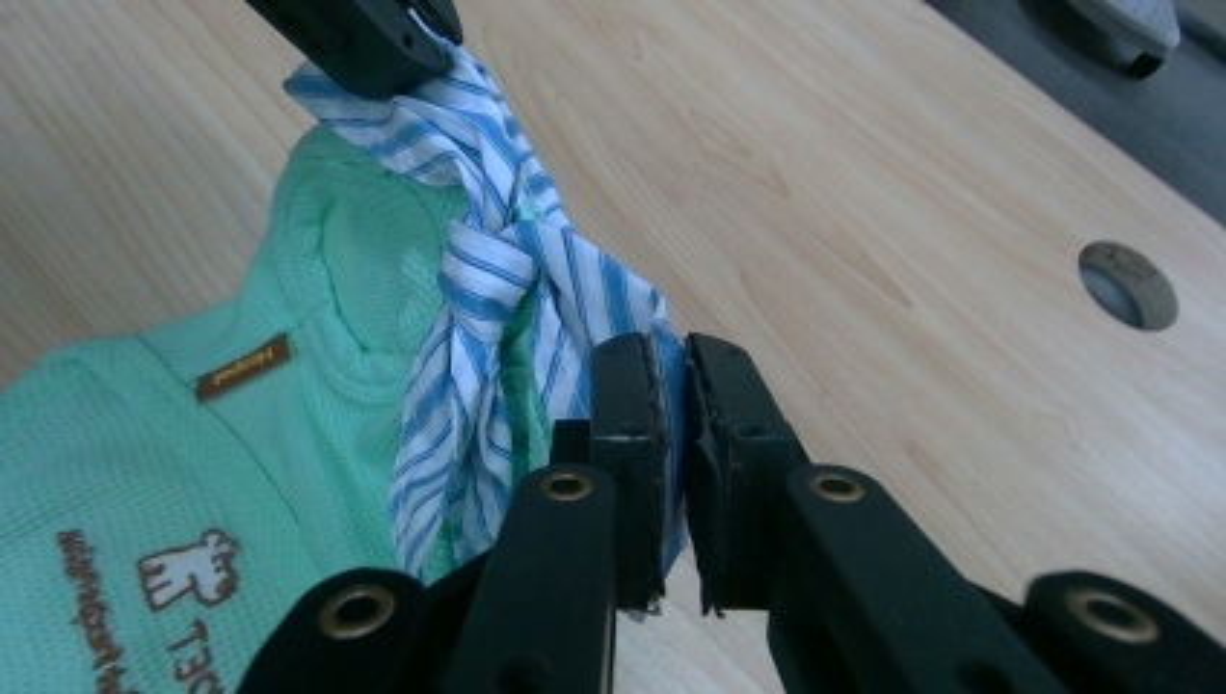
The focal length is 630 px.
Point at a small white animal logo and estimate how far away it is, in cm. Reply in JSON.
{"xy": [186, 571], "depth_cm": 17.7}
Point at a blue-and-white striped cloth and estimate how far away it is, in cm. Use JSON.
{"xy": [440, 134], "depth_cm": 13.2}
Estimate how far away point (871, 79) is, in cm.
32.9
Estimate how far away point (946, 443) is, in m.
0.238
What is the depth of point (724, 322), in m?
0.245
